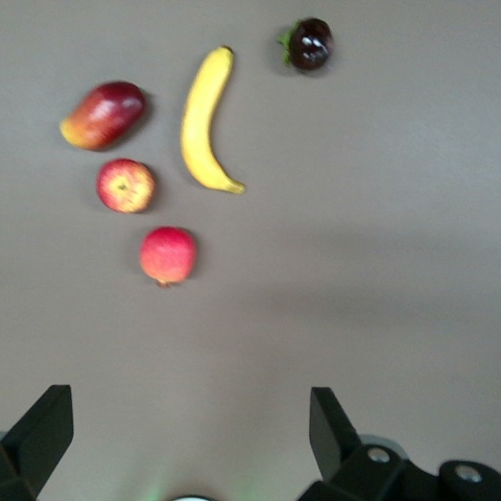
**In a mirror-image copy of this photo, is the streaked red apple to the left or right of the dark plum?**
right

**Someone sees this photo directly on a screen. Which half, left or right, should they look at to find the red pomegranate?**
left

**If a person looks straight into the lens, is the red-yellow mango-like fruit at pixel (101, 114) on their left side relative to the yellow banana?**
no

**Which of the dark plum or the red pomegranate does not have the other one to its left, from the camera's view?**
the red pomegranate

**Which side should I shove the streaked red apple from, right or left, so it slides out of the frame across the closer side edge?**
right

